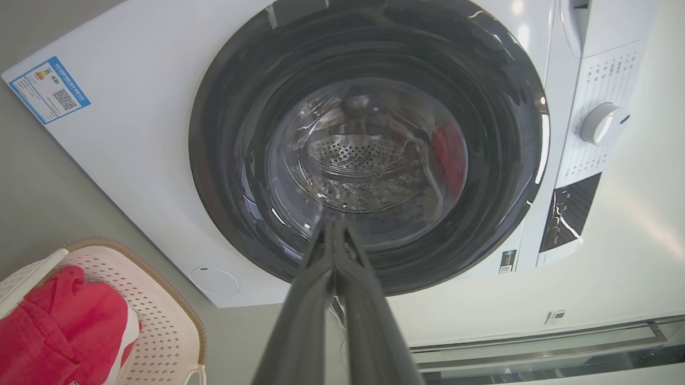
Range to the laundry basket at pixel (166, 321)? (in cm) No need to be exact. -> 46 centimeters
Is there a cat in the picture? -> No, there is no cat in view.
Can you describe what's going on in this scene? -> The camera looks at a white front-loading washing machine with a dark round door, seen at a tilt. A light-coloured basket with red fabric in it sits nearby on a grey floor. The gripper's dark fingers reach in from the edge of the view toward the machine.
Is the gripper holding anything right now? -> Nothing that can be seen.
